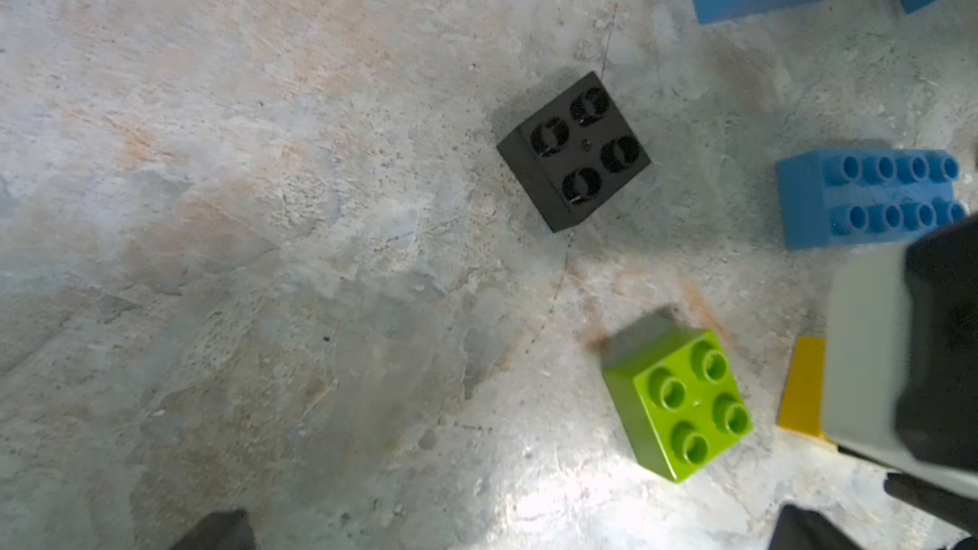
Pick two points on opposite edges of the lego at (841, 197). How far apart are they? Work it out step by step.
Actual span ≈ 6.6 cm
Edges: (781, 202), (952, 188)
Apparent span = √((952 - 781)² + (202 - 188)²) = 172 px
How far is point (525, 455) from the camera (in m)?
0.162
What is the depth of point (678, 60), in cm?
19.6
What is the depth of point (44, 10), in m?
0.139
